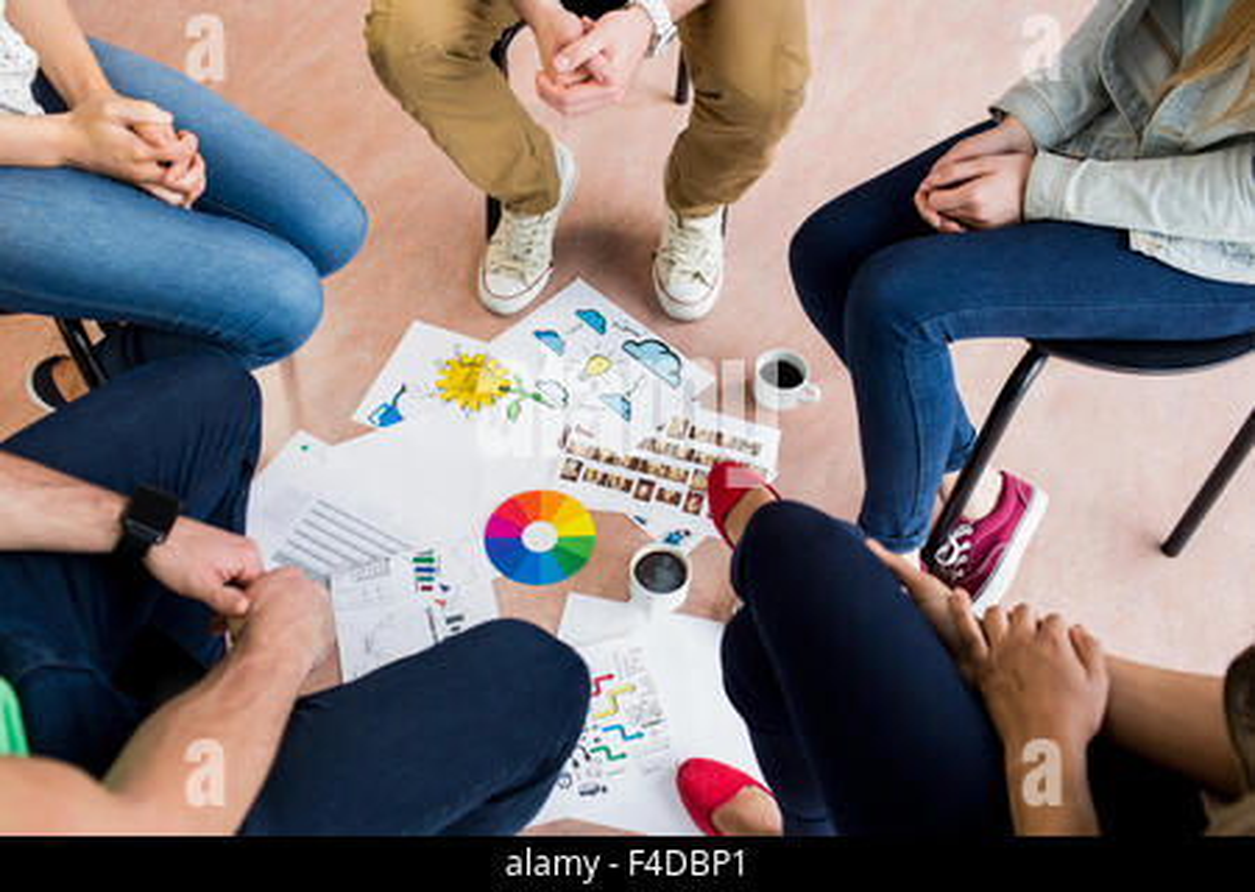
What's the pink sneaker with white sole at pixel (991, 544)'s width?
0.3 feet
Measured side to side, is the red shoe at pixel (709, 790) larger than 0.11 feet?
yes
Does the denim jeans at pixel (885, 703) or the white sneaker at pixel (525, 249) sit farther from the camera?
the white sneaker
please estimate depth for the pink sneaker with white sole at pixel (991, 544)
5.9 feet
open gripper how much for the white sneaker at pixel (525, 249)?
0.3 feet
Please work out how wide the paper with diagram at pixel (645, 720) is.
0.6 feet
